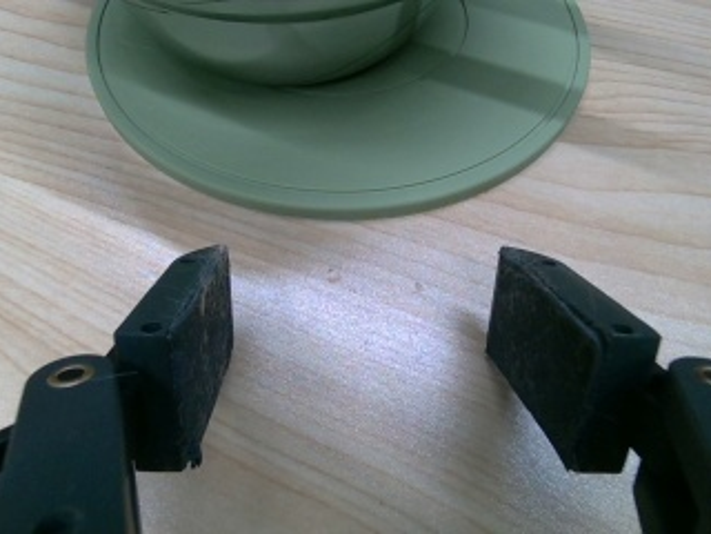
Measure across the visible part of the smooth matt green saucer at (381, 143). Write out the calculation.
Actual size ≈ 13.7 cm
Edges: (103, 109), (574, 109)
Apparent size = 574 - 103 = 471 px
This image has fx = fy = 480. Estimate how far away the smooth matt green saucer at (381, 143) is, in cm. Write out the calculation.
Depth = focal length * actual size / apparent size = 480 * 13.7 / 471 = 14.0 cm
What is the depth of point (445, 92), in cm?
14.1
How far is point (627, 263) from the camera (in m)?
0.12
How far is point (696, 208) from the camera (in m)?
0.13
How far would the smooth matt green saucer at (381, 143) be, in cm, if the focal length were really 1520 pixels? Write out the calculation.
Depth = focal length * actual size / apparent size = 1520 * 13.7 / 471 = 44.2 cm
